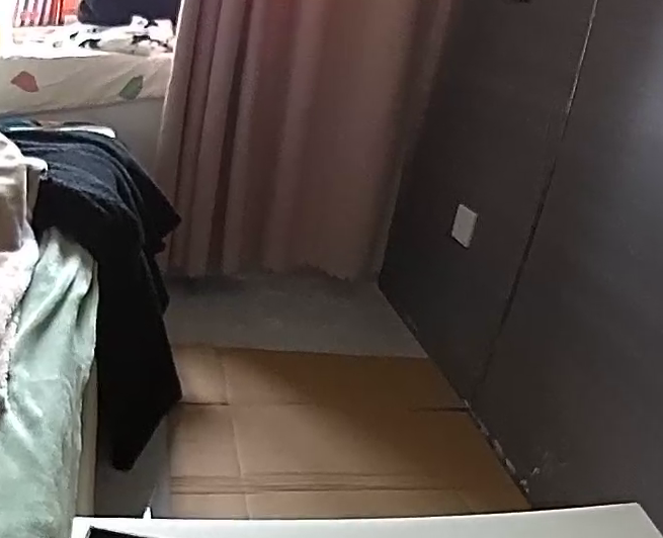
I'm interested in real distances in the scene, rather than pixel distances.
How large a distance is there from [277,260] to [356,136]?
0.42 metres

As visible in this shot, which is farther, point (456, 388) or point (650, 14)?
point (456, 388)

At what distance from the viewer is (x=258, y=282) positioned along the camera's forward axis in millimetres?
1790

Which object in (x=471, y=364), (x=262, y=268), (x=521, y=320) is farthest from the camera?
(x=262, y=268)

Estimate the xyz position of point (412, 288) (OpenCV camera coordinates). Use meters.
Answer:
(0.222, 0.050, 1.719)

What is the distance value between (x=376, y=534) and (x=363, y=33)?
144.7 centimetres

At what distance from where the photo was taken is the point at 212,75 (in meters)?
1.49

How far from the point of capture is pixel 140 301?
3.115ft

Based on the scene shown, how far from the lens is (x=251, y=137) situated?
1608 millimetres

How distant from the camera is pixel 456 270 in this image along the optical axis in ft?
4.94

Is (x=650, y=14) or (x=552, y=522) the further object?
(x=650, y=14)

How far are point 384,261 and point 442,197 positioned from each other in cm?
37.2

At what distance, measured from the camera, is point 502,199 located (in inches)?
52.73

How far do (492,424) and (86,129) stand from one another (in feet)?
3.56

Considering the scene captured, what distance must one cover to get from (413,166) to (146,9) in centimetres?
87.5

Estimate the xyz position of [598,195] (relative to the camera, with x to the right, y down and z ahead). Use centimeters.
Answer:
(46.9, -15.5, 104.2)

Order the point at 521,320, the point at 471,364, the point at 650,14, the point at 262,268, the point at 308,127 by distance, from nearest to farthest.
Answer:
1. the point at 650,14
2. the point at 521,320
3. the point at 471,364
4. the point at 308,127
5. the point at 262,268

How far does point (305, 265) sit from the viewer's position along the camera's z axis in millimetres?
1881

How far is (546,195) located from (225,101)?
0.80 metres

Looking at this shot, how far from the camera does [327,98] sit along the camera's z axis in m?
1.63

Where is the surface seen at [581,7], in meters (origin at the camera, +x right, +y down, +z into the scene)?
(0.486, -0.552, 1.101)

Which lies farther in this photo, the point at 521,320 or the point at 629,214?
the point at 521,320

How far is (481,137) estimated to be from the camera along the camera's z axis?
1435 mm
